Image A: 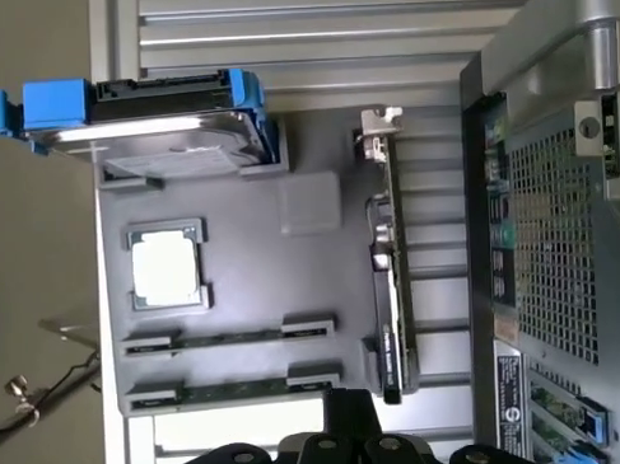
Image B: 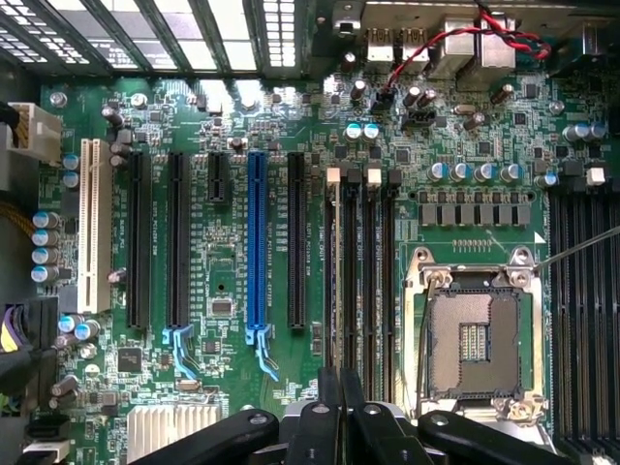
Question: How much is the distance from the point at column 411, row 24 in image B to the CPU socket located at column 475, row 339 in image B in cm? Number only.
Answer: 16.6

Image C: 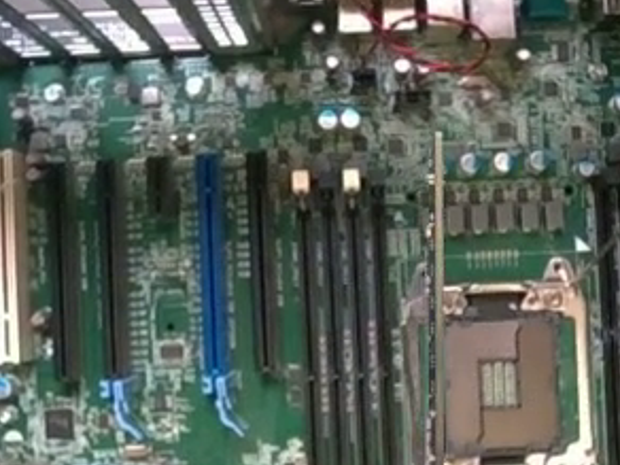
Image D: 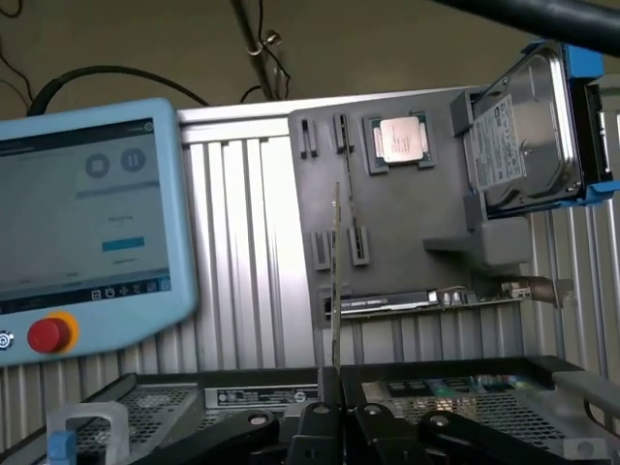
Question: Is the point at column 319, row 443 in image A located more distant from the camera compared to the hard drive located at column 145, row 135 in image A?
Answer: No.

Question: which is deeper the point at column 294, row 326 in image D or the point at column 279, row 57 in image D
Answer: point at column 279, row 57 in image D

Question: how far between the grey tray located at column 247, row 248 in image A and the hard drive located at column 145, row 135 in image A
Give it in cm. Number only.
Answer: 15.2

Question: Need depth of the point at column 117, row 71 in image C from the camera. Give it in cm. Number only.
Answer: 36.1

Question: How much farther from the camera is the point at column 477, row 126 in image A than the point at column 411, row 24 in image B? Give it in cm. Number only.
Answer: 16.5

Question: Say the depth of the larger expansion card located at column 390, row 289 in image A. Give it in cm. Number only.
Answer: 28.5

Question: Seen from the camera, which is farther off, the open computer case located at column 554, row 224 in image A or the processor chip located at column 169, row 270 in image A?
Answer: processor chip

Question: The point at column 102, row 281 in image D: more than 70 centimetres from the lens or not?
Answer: No.

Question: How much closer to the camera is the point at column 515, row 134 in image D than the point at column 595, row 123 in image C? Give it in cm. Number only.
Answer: 6.9

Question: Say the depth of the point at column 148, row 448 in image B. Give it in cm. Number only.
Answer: 19.2

